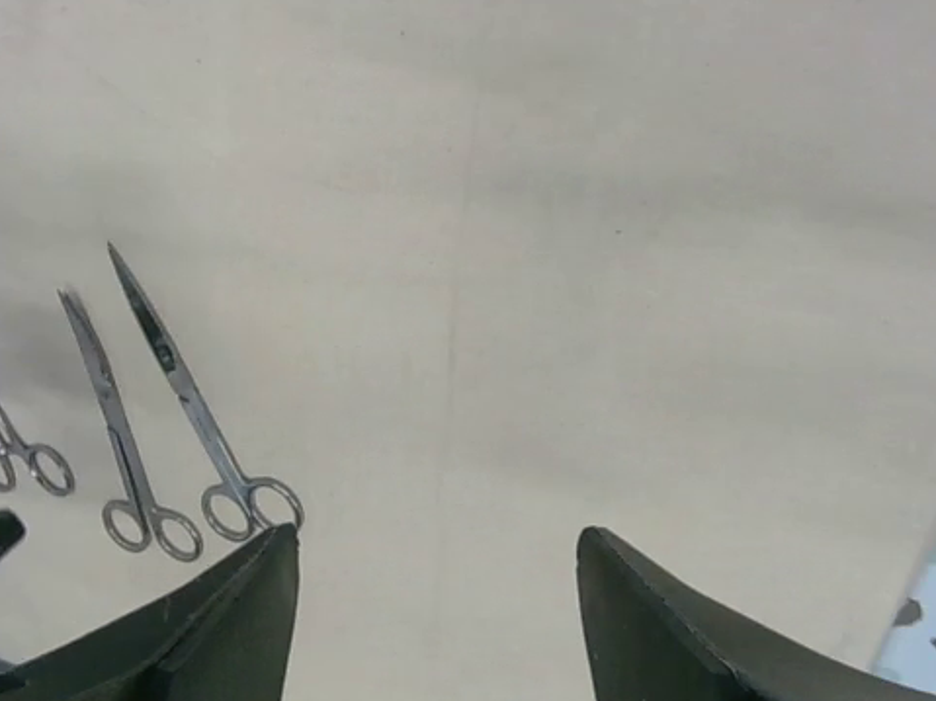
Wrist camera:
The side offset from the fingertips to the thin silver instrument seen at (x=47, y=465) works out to 19cm left.
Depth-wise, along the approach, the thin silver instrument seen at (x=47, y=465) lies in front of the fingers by 15cm.
